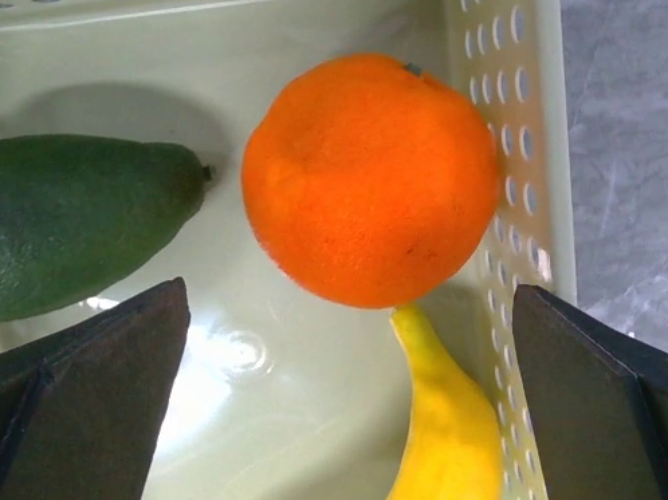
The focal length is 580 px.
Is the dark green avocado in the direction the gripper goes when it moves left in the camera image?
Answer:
yes
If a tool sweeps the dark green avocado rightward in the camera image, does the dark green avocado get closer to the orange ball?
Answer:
yes
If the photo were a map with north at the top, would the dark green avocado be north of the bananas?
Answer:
yes
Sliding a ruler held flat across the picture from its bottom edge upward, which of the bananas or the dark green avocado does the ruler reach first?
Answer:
the bananas
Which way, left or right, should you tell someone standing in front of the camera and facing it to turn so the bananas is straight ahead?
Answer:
left
